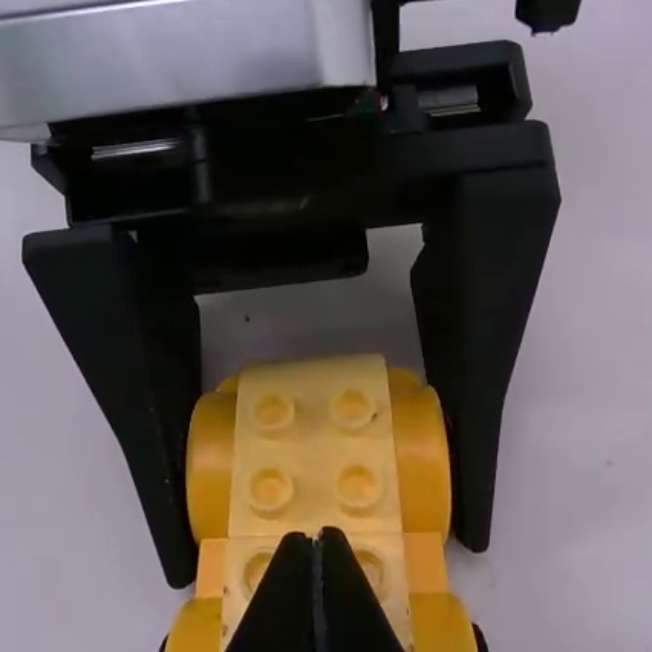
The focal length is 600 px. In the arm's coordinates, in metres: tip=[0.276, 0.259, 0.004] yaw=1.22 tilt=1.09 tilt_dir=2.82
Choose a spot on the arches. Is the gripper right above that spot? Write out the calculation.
Arches: at (211, 466)
Spot straight below the gripper: (326, 624)
Error right in the picture ≈ -0.020 m
Error up in the picture ≈ 0.022 m
Picture right, in the arm's axes = (cos(yaw), sin(yaw)) = (cos(1.22), sin(1.22)) = (0.344, 0.939)
Picture up, in the arm's axes = (-sin(yaw), cos(yaw)) = (-0.939, 0.344)
Move = error right × picture right + error up × picture up = -0.020 × (0.344, 0.939) + 0.022 × (-0.939, 0.344) = (-0.028, -0.011) m
Target = tip + move = (0.276, 0.259) + (-0.028, -0.011) = (0.248, 0.248) m
Length of the move = √((-0.028)² + (-0.011)²) = 0.030 m
Lined up (within 0.02 m)? 0.030 ≥ 0.02, so no
